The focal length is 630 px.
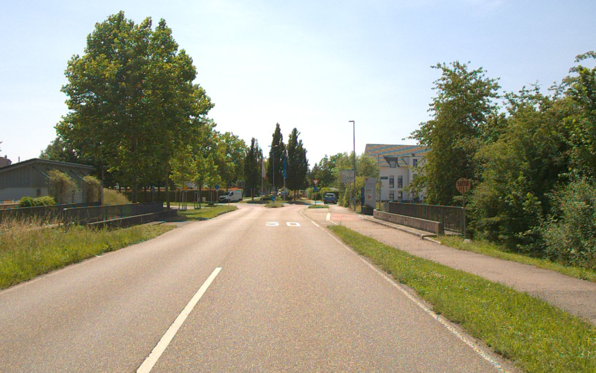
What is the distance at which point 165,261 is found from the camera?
1369cm

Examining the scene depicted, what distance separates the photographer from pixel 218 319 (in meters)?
7.40

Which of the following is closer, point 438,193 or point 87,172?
point 438,193

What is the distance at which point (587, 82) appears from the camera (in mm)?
18762

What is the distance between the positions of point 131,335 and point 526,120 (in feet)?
57.2

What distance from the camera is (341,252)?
1580 cm

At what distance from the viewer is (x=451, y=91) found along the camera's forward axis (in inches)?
1377

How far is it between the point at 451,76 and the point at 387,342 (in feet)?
102

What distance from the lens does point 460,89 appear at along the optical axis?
3497 cm

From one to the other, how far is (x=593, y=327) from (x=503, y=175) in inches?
559

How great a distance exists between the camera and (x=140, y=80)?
40.0 meters

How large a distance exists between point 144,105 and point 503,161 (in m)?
24.6

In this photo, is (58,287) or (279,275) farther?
(279,275)

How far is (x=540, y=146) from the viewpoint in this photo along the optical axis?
1995cm

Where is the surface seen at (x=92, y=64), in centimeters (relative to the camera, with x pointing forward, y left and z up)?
(3861, 1262, 712)

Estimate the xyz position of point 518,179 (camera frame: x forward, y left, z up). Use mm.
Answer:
(20016, -6952, 220)

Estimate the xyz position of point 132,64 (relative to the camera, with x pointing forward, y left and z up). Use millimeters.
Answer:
(38573, 10131, 7080)

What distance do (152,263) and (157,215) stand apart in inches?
824

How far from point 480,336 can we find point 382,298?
98.5 inches

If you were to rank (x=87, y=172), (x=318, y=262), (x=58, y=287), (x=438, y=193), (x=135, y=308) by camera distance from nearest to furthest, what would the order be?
1. (x=135, y=308)
2. (x=58, y=287)
3. (x=318, y=262)
4. (x=438, y=193)
5. (x=87, y=172)

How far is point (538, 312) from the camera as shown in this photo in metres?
8.11

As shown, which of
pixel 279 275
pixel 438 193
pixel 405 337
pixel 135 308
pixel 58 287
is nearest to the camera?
pixel 405 337
